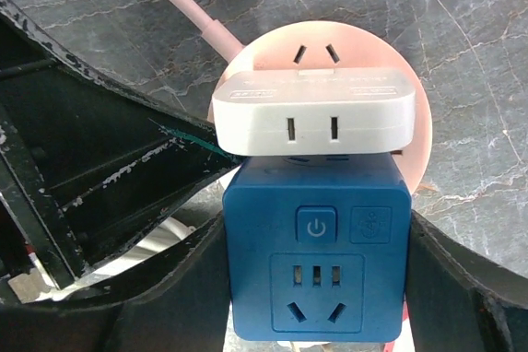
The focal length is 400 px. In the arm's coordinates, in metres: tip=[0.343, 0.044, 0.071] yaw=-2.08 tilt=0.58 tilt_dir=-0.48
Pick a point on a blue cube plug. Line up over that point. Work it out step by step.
Blue cube plug: pixel (318, 208)
Spot straight below the gripper: (319, 217)
Offset right in the image ≈ 0.000 m
Offset up in the image ≈ 0.016 m
Image right, in the arm's axes = (cos(yaw), sin(yaw)) = (cos(-2.08), sin(-2.08)) = (-0.487, -0.873)
Image up, in the arm's axes = (-sin(yaw), cos(yaw)) = (0.873, -0.487)
Move = offset right × image right + offset up × image up = 0.000 × (-0.487, -0.873) + 0.016 × (0.873, -0.487) = (0.014, -0.008) m
Target = tip + move = (0.343, 0.044) + (0.014, -0.008) = (0.357, 0.036) m
Length of the move = √(0.014² + (-0.008)²) = 0.016 m
Lined up already (within 0.02 m)? 0.016 < 0.02, so yes
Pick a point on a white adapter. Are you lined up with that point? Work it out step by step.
White adapter: pixel (318, 111)
Spot straight below the gripper: (319, 217)
Offset right in the image ≈ 0.001 m
Offset up in the image ≈ 0.044 m
Image right, in the arm's axes = (cos(yaw), sin(yaw)) = (cos(-2.08), sin(-2.08)) = (-0.487, -0.873)
Image up, in the arm's axes = (-sin(yaw), cos(yaw)) = (0.873, -0.487)
Move = offset right × image right + offset up × image up = 0.001 × (-0.487, -0.873) + 0.044 × (0.873, -0.487) = (0.038, -0.022) m
Target = tip + move = (0.343, 0.044) + (0.038, -0.022) = (0.381, 0.022) m
Length of the move = √(0.038² + (-0.022)²) = 0.044 m
Lined up (within 0.02 m)? 0.044 ≥ 0.02, so no
